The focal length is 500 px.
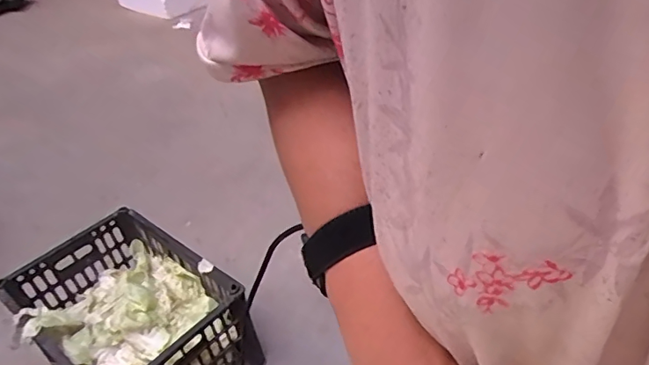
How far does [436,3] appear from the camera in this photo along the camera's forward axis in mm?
137

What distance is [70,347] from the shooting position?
44.70 inches

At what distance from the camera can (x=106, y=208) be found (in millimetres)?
2297

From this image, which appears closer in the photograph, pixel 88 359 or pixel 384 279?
pixel 384 279

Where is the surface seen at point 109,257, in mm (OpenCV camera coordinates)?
(-569, 200, 1421)

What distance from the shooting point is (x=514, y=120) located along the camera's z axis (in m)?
0.133

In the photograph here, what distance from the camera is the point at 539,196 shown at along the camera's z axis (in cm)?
13.7

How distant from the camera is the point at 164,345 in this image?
1.135 meters

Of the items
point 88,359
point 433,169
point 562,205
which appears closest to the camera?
point 562,205

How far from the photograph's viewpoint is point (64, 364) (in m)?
1.095

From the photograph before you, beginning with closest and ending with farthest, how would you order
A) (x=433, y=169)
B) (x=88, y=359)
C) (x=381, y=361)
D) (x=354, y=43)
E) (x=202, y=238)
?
(x=433, y=169) → (x=354, y=43) → (x=381, y=361) → (x=88, y=359) → (x=202, y=238)

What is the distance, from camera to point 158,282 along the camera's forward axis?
1.248 metres

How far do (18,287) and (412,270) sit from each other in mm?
1306

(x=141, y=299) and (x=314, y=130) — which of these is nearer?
(x=314, y=130)

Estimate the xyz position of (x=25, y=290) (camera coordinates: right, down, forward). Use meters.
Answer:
(-0.697, 0.255, 1.267)

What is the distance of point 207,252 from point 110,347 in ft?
1.895

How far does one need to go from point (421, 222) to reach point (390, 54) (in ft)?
0.190

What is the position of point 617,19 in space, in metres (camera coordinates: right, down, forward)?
(0.066, -0.037, 0.107)

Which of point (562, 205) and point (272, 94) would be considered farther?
point (272, 94)

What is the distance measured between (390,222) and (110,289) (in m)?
1.209

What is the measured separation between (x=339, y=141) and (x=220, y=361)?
1046mm

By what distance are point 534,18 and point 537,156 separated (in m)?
0.036

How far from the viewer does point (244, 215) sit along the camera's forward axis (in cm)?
191.8
